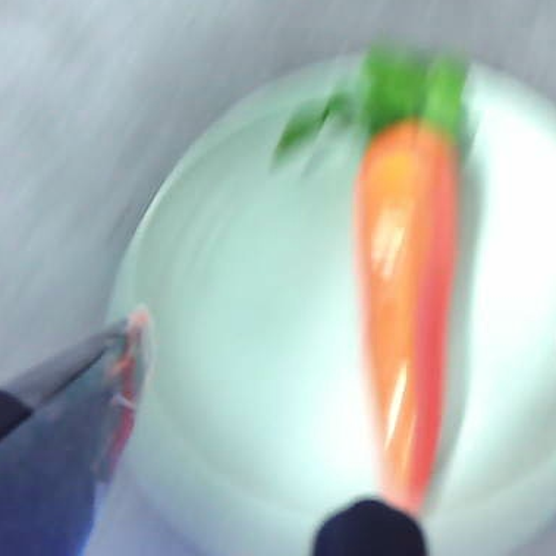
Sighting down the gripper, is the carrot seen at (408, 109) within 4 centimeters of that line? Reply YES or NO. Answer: YES
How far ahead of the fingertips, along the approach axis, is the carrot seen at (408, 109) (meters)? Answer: ~0.145 meters
